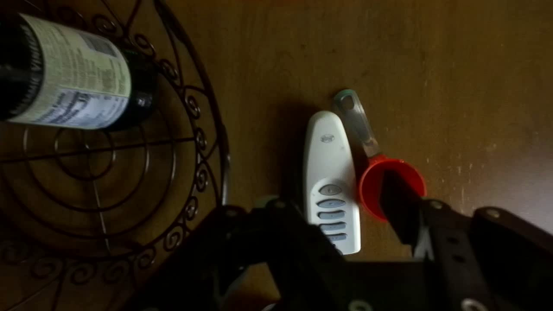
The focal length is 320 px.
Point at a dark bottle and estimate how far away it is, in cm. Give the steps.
Pixel: (79, 82)
Opposite edges: (71, 127), (80, 30)
Size in the image = sqrt((80 - 71)^2 + (127 - 30)^2) = 97 px
Actual size: about 5.7 cm
Distance = focal length * actual size / size in the image = 320 * 5.7 / 97 = 18.8 cm
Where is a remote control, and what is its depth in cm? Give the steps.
Pixel: (329, 172)
Opposite edges: (304, 185), (355, 180)
Size in the image = sqrt((355 - 304)^2 + (185 - 180)^2) = 51 px
Actual size: about 4.6 cm
Distance = focal length * actual size / size in the image = 320 * 4.6 / 51 = 28.9 cm
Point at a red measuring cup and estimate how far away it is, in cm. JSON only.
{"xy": [346, 104], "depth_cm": 28.8}
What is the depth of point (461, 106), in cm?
28.6
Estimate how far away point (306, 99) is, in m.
0.29
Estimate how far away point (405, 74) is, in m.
0.28
